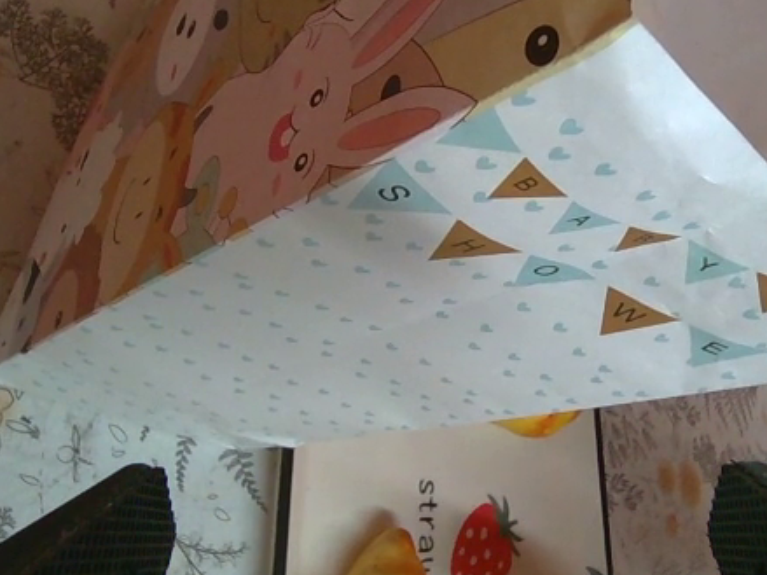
You're trying to reach the tray near (x=345, y=500). Move left or right? left
If the end effector should aim straight at the paper bag near (x=448, y=280), what in-plane move is needed, in cm? right: 0.1 and up: 0.5
Suppose you drive the end effector forward by 3 cm. Would you still come up short of the paper bag near (x=448, y=280)? Answer yes or no. Yes
Along the approach axis, how far is the tray near (x=345, y=500) ahead of the jaws, in cm? Just the number. 18.2
Q: Based on the wrist camera image, which vertical direction must the end effector shift to point directly at the tray near (x=345, y=500)? down
